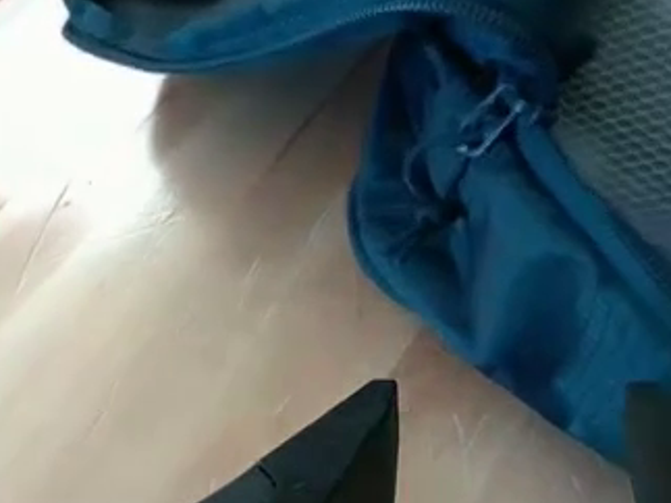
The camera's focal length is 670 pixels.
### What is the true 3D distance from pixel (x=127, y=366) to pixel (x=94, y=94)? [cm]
14.3 cm.

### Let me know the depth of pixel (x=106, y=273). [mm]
264 mm.

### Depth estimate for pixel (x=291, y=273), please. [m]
0.246 m.

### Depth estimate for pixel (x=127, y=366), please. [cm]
23.9 cm.

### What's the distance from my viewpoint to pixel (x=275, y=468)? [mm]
72 mm.

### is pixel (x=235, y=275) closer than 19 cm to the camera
No.

